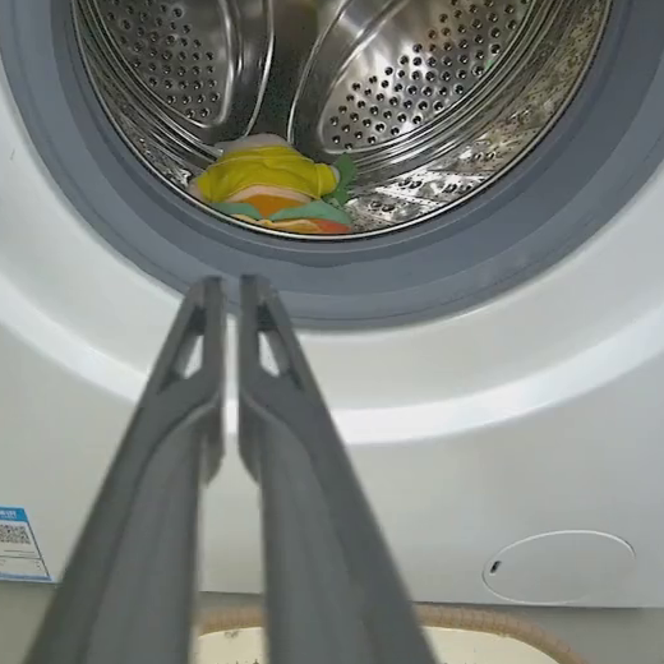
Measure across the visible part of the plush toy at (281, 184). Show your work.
True size ≈ 12.1 cm
Endpoints: (213, 164), (343, 204)
Size in pixels = √((343 − 213)² + (204 − 164)²) = 136 px
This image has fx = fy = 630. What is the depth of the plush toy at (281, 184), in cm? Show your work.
Distance = focal length × true size ÷ size in pixels = 630 × 12.1 ÷ 136 = 56.1 cm
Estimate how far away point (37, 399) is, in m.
0.41
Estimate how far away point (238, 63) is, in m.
0.69
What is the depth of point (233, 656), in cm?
40.9
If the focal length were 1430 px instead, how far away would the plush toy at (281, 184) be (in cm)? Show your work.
Distance = focal length × true size ÷ size in pixels = 1430 × 12.1 ÷ 136 = 127.2 cm
